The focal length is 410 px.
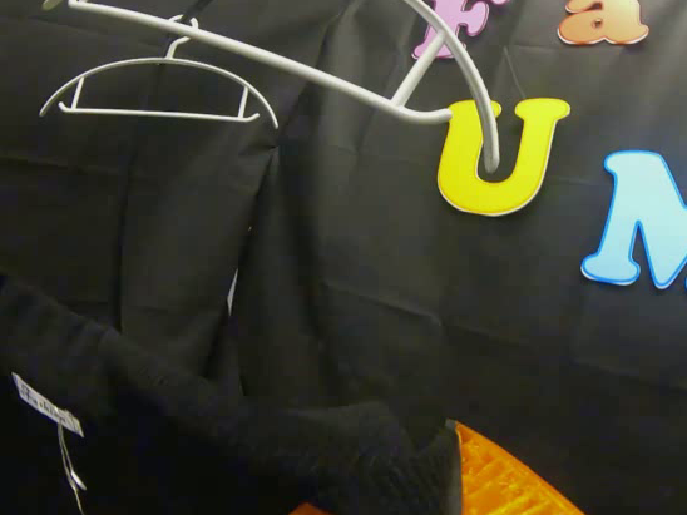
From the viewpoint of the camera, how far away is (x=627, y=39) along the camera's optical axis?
0.64 meters

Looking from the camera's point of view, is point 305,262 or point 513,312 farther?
point 305,262

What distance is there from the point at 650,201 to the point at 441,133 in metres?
0.52

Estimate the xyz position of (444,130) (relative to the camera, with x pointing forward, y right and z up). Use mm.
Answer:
(908, 234, 352)

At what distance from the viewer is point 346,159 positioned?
1061mm

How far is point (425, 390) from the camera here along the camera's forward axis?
78.4 cm

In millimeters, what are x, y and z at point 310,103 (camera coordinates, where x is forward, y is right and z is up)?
(1167, -125, 537)

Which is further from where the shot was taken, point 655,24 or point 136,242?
point 136,242

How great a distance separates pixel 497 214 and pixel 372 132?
0.46 meters

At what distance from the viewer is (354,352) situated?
36.17 inches

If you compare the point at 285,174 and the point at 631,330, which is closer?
the point at 631,330

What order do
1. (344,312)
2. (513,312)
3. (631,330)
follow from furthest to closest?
(344,312) → (513,312) → (631,330)

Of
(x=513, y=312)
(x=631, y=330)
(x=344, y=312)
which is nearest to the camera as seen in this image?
(x=631, y=330)

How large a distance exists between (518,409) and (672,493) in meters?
0.38

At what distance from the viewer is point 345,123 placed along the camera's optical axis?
1.08 metres

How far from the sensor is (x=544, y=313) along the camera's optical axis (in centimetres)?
66.5

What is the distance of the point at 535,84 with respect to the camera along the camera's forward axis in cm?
78.0

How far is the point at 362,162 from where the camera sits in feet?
3.40

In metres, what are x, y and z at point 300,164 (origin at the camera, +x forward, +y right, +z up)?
(1.131, -0.133, 0.300)

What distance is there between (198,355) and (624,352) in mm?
1104

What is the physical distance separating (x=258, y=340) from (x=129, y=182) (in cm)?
65.4

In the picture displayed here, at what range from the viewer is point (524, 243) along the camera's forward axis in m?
0.72

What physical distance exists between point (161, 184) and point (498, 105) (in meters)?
0.98
